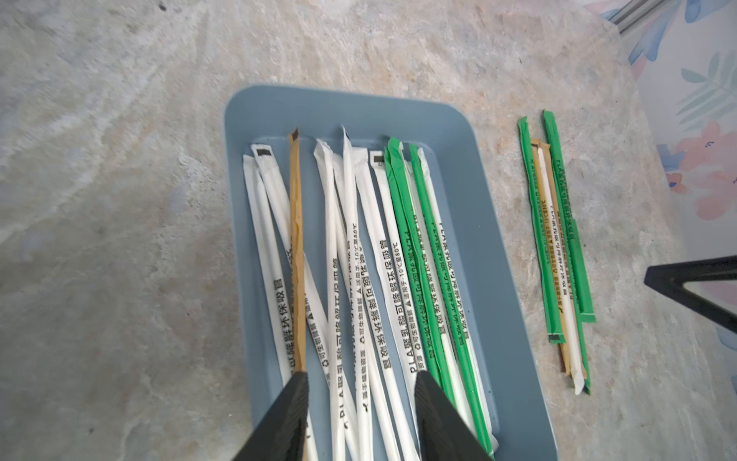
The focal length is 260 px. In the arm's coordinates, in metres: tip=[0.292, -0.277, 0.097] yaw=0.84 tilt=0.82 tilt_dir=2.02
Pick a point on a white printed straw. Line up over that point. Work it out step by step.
White printed straw: at (280, 315)
Where the gripper would land: (320, 352)
Gap right in the image ≈ -0.025 m
Gap up in the image ≈ 0.020 m
Image right, in the arm's axes = (cos(yaw), sin(yaw)) = (cos(0.84), sin(0.84)) = (0.667, 0.745)
Image up, in the arm's axes = (-sin(yaw), cos(yaw)) = (-0.745, 0.667)
Move = gap right * image right + gap up * image up = -0.025 * (0.667, 0.745) + 0.020 * (-0.745, 0.667) = (-0.032, -0.005) m
Goal = tip + move = (0.292, -0.277) + (-0.032, -0.005) = (0.260, -0.282) m
Distance to move = sqrt((-0.032)^2 + (-0.005)^2) = 0.032 m
Lined up already (within 0.02 m)? 0.032 >= 0.02, so no
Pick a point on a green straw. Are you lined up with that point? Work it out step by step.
Green straw: at (446, 285)
Where the gripper would land: (320, 352)
Gap right in the image ≈ 0.094 m
Gap up in the image ≈ 0.040 m
Image right, in the arm's axes = (cos(yaw), sin(yaw)) = (cos(0.84), sin(0.84)) = (0.667, 0.745)
Image up, in the arm's axes = (-sin(yaw), cos(yaw)) = (-0.745, 0.667)
Move = gap right * image right + gap up * image up = 0.094 * (0.667, 0.745) + 0.040 * (-0.745, 0.667) = (0.033, 0.097) m
Goal = tip + move = (0.292, -0.277) + (0.033, 0.097) = (0.325, -0.180) m
Distance to move = sqrt(0.033^2 + 0.097^2) = 0.102 m
Lined up (within 0.02 m)? 0.102 >= 0.02, so no
